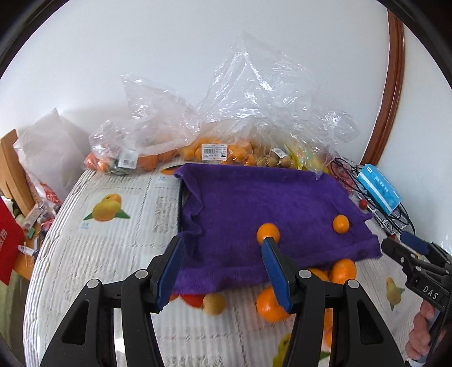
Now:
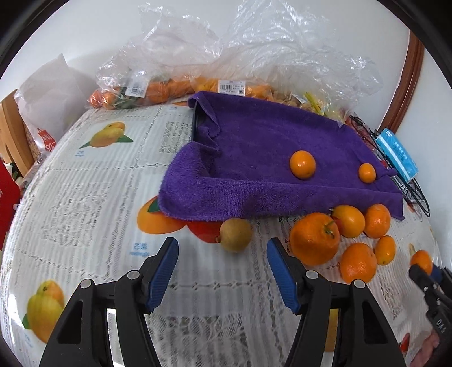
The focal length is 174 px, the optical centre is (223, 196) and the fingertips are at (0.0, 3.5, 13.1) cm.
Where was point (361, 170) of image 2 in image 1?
[335, 223]
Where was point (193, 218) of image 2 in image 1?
[184, 292]
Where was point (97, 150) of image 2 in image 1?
[100, 224]
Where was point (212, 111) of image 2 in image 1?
[195, 187]
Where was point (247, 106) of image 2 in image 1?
[227, 175]
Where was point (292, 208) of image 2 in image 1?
[259, 281]
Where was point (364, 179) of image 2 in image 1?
[337, 231]
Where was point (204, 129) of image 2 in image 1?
[188, 215]
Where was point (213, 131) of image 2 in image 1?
[197, 208]
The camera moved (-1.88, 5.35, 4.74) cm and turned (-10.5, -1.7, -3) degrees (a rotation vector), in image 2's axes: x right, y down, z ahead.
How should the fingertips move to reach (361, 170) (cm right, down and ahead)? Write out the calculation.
Same point in image 1: (335, 223)
Lens distortion: too large to triangulate
Depth by eye: about 21.6 cm
Right of the camera: about 22.7 cm
Down from the camera: about -4.1 cm
From the fingertips = (right, down, depth) - fingertips = (22.7, -4.1, 21.6) - (0.0, 3.5, 13.1) = (22.7, -7.6, 8.5) cm
Between the fingers? no
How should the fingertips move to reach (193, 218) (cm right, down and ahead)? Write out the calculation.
Same point in image 1: (184, 292)
Lens distortion: too large to triangulate
Depth by eye: about 13.6 cm
Right of the camera = (x - centre x) * depth / focal length = (193 - 223) * 13.6 / 174 = -2.3 cm
Down from the camera = (y - centre y) * depth / focal length = (218 - 196) * 13.6 / 174 = 1.7 cm
From the fingertips = (right, down, depth) - fingertips = (-2.3, 1.7, 13.6) - (0.0, 3.5, 13.1) = (-2.3, -1.8, 0.5) cm
Between the fingers? maybe
